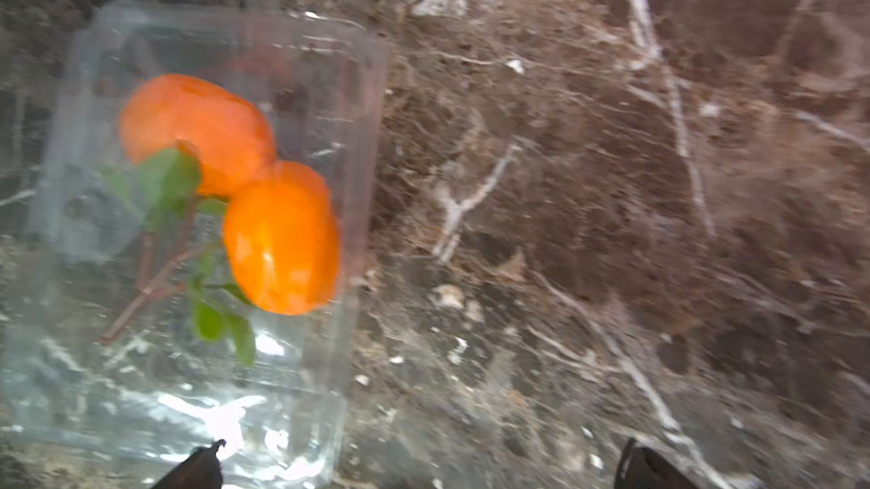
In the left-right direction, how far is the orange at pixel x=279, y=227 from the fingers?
56 millimetres to the left
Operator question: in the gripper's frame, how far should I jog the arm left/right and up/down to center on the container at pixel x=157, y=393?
142 millimetres to the left; 77 millimetres down
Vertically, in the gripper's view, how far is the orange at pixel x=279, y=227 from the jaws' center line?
21 millimetres up
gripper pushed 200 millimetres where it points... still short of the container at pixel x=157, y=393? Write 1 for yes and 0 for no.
0
